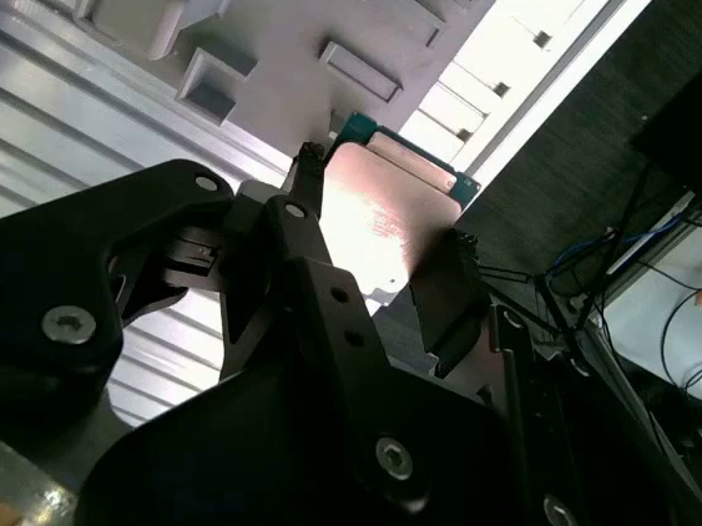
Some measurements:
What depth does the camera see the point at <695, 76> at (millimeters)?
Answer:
1139 millimeters.
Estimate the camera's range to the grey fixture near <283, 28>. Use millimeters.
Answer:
315 millimeters.
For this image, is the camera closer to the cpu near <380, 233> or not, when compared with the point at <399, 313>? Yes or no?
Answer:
Yes.
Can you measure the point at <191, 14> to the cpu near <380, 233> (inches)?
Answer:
6.9 inches.
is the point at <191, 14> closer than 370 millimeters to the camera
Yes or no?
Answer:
Yes.
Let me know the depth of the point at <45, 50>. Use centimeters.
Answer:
33.0 centimeters.
